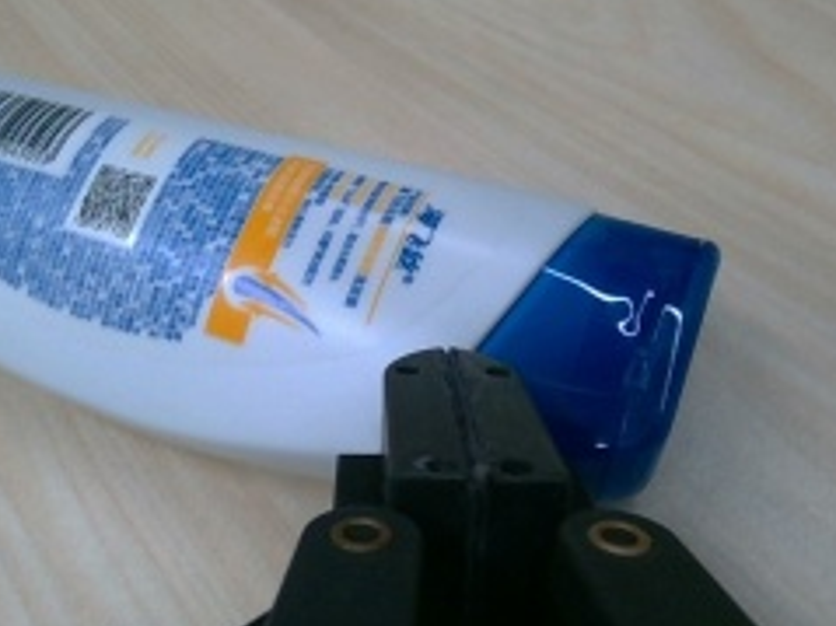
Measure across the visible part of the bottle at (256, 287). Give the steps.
Actual size ≈ 5.6 cm
Edges: (219, 453), (289, 142)
Apparent size = √((289 - 219)² + (453 - 142)²) = 319 px
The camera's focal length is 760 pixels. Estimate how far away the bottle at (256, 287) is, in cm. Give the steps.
Depth = focal length × actual size / apparent size = 760 × 5.6 / 319 = 13.3 cm
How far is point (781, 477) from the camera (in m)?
0.127
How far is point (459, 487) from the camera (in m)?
0.073
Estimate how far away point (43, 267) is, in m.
0.133
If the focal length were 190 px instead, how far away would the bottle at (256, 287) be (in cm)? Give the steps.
Depth = focal length × actual size / apparent size = 190 × 5.6 / 319 = 3.3 cm
